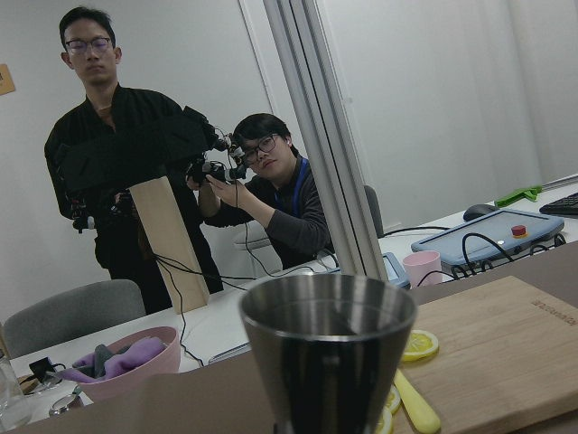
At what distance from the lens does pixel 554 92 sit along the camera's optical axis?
2145 mm

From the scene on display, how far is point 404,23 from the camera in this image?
2454 mm

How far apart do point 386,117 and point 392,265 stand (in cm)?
173.0

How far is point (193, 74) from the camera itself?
2.351 meters

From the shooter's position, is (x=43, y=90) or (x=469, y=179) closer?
(x=43, y=90)

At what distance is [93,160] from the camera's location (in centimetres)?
113.8

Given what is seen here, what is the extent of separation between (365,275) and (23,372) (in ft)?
3.501

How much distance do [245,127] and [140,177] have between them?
36.2 centimetres

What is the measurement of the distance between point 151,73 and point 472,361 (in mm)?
2318

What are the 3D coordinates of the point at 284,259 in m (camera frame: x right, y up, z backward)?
(-0.019, -0.142, -1.473)

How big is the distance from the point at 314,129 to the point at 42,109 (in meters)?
2.226

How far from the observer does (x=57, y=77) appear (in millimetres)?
2252

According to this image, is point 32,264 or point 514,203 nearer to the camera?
point 514,203

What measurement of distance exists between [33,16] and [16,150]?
2.329 ft

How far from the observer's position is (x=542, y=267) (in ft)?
2.022

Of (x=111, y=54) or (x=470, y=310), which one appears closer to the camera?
(x=470, y=310)

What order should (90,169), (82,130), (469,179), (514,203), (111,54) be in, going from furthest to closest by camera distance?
1. (469,179)
2. (82,130)
3. (111,54)
4. (514,203)
5. (90,169)

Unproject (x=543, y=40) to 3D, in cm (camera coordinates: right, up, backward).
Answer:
(127.8, 90.3, -210.4)

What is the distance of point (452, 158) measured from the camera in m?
2.628

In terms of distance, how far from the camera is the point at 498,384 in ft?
1.275

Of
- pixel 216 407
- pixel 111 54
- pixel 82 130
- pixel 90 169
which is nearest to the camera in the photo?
pixel 216 407

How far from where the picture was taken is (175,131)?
114.9cm

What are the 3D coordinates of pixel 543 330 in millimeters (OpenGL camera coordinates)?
(270, -118, -445)
